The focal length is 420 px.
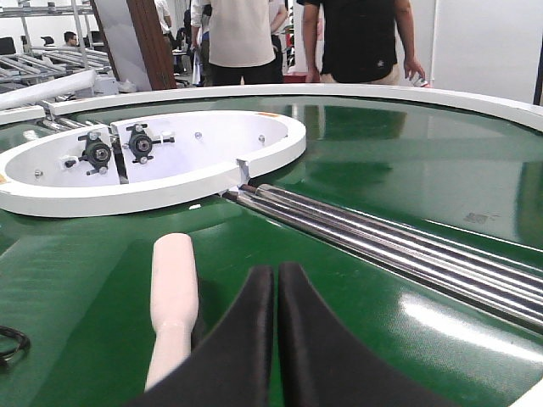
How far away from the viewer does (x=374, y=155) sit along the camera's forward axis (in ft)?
2.723

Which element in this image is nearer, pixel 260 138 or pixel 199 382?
pixel 199 382

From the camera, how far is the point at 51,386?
0.329 metres

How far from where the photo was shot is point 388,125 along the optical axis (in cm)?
106.4

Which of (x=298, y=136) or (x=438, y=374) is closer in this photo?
(x=438, y=374)

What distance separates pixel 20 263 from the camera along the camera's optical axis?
513 millimetres

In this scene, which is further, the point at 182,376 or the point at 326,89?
the point at 326,89

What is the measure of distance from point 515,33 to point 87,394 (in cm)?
350.3

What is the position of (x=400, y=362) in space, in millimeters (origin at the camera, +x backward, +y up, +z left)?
(-324, -133, -99)

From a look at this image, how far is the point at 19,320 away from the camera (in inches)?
16.14

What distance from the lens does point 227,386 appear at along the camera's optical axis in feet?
0.207

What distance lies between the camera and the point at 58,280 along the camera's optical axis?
472 mm

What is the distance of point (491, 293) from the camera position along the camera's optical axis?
1.299ft

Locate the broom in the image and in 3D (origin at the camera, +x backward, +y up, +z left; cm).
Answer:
(174,297), at (-32.6, -8.3, 7.5)

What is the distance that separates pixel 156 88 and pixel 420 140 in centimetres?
152.6

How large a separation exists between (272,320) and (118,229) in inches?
20.40

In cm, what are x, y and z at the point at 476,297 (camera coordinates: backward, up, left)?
(-39.2, -10.0, -19.1)

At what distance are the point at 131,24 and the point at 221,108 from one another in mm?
855
